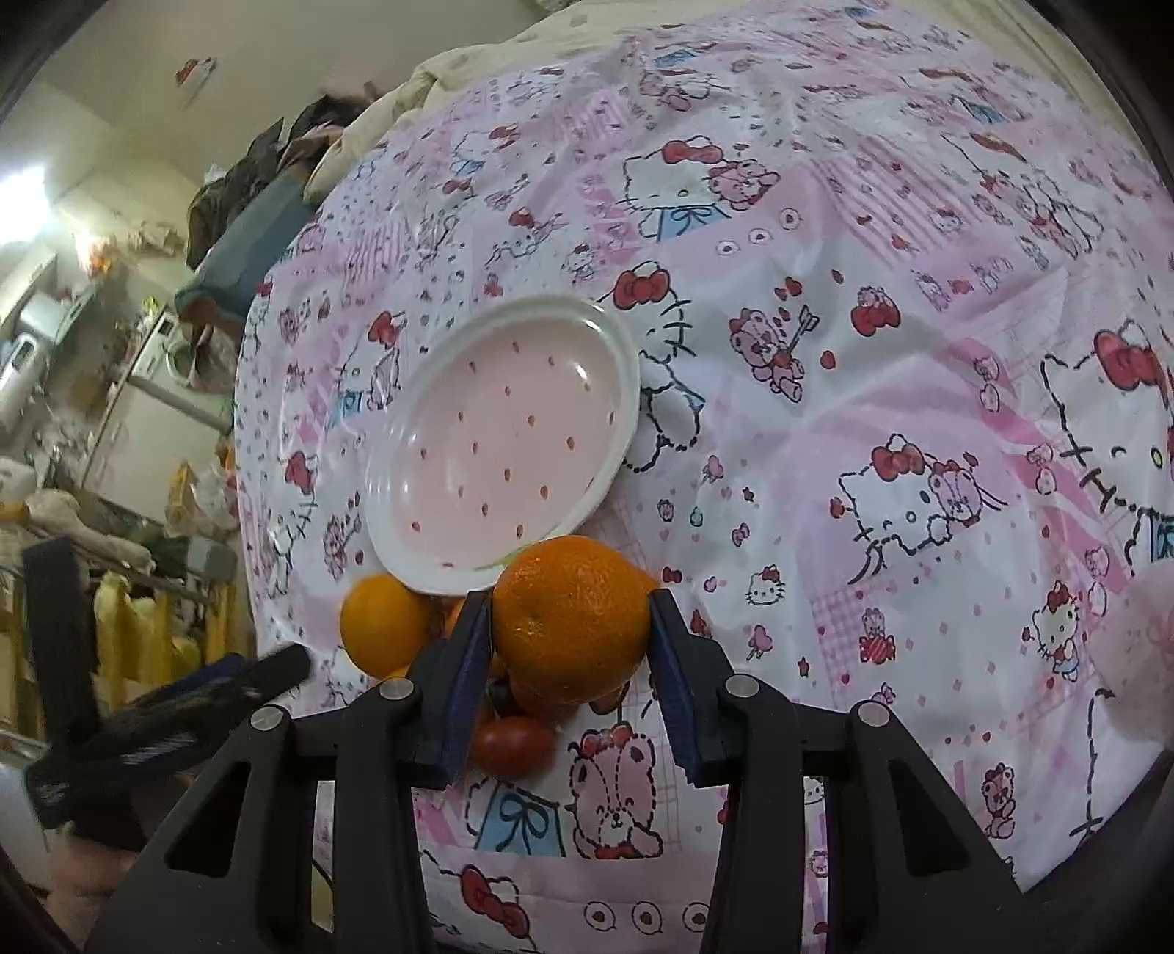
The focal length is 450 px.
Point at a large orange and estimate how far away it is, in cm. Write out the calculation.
Pixel: (569, 601)
Opposite edges: (502, 573), (638, 663)
Apparent size = √((638 - 502)² + (663 - 573)²) = 163 px
True size ≈ 4.0 cm
Depth = focal length × true size / apparent size = 450 × 4.0 / 163 = 11.0 cm
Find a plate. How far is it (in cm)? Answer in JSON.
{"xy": [503, 442], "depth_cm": 28.1}
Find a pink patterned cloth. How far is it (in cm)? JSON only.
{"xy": [886, 273], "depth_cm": 17.4}
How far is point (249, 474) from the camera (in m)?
0.448
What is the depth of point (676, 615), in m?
0.101
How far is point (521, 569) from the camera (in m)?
0.111
